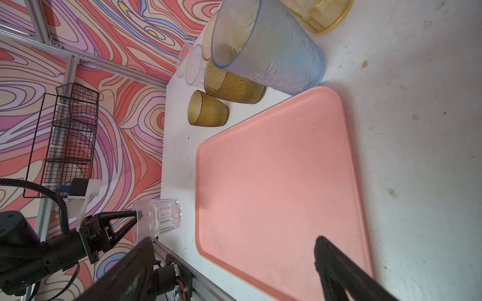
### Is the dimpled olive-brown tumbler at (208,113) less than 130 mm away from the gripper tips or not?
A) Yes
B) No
B

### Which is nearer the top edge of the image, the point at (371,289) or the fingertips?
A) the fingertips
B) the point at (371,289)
A

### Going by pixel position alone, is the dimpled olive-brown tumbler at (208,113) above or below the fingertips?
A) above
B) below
A

